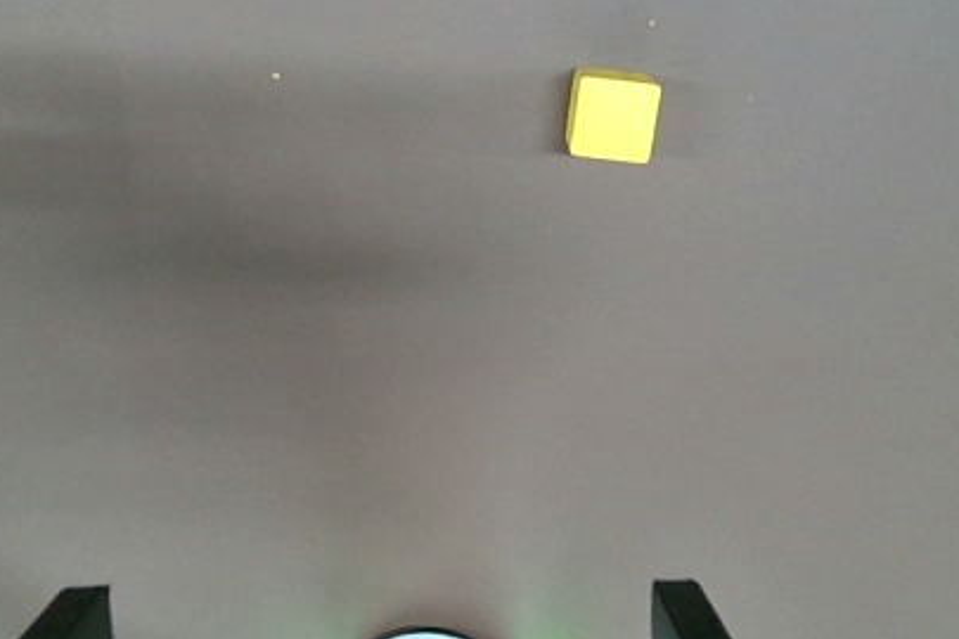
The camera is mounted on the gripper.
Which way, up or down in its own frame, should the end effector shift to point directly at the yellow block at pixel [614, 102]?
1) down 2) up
2
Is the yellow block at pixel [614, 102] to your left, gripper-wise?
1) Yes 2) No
2
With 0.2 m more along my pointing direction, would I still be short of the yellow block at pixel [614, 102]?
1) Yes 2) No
1
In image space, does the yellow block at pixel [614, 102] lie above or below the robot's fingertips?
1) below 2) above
2
